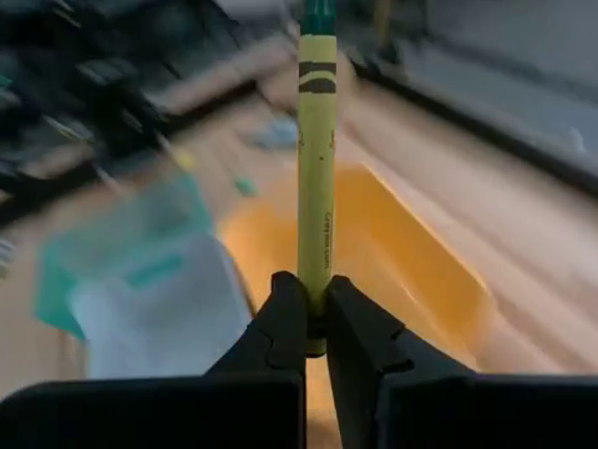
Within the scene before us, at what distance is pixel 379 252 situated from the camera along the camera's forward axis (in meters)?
0.385

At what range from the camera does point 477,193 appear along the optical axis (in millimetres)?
411

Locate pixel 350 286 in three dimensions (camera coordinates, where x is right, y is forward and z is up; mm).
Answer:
(12, 98, -15)

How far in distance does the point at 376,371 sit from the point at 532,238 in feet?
1.164

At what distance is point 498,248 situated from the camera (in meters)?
0.361

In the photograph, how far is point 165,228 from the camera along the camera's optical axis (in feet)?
1.605

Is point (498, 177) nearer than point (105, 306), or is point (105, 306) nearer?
point (105, 306)

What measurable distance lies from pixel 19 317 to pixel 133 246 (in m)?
0.155

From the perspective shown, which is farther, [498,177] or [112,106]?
[112,106]

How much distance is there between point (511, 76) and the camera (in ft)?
6.534

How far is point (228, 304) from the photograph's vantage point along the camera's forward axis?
0.392 meters

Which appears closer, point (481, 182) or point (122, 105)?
point (481, 182)

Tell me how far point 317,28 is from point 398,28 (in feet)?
9.620

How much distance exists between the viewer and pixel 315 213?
95 millimetres

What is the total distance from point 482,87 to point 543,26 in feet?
2.108

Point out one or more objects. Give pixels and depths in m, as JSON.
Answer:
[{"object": "orange tray", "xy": [401, 270], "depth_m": 0.359}, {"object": "yellow crayon", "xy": [315, 187], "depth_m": 0.094}]

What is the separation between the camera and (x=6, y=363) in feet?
1.369

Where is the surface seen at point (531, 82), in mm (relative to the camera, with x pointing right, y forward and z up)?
(1081, 1912, 660)
